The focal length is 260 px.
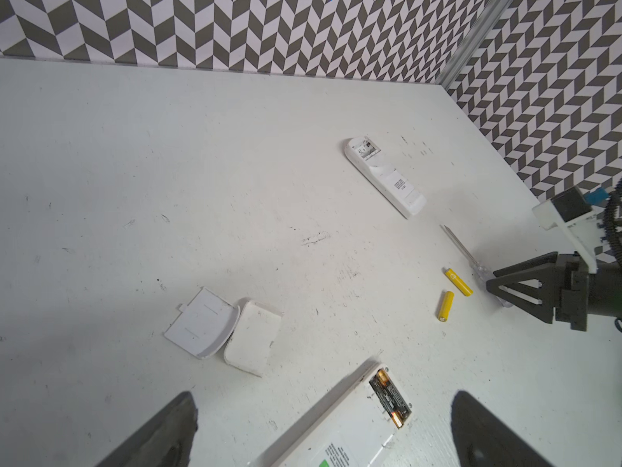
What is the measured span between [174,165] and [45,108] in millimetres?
130

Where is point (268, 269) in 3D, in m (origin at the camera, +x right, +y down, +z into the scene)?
(-0.043, 0.037, 0.273)

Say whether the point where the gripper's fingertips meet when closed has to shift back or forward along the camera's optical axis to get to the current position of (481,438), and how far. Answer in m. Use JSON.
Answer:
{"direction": "back", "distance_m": 0.021}

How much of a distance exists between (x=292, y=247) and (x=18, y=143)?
0.878 ft

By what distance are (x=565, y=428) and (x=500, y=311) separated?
0.473ft

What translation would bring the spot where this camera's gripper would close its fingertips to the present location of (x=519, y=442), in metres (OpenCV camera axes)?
(0.057, -0.003, -0.021)

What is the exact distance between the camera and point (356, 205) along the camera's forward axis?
374 mm

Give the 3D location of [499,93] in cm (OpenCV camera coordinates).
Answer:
(48.1, -33.3, 68.5)

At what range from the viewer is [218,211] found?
0.29m

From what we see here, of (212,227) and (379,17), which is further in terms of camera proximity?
(379,17)

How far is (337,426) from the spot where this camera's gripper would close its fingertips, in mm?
161

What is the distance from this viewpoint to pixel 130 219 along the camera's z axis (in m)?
0.25

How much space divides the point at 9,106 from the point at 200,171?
6.94 inches

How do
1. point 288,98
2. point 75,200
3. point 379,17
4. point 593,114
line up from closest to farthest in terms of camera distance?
point 75,200 → point 288,98 → point 379,17 → point 593,114

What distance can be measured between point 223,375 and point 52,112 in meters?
0.31

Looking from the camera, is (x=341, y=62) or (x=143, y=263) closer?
(x=143, y=263)

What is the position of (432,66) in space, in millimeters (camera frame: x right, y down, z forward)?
(317, -402, 706)

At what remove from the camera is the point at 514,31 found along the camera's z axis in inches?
25.31

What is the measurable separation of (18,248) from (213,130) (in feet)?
0.72

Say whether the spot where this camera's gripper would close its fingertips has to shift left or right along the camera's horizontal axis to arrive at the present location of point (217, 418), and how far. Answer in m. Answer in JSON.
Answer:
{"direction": "left", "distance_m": 0.073}

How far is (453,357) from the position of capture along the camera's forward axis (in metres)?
0.30

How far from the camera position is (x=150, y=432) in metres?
0.07

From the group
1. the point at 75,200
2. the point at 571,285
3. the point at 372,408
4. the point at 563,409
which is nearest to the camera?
the point at 372,408

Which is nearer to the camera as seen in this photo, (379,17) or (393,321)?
(393,321)

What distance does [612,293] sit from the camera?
260 millimetres

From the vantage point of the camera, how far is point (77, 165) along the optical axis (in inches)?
10.41

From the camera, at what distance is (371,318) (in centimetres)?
28.5
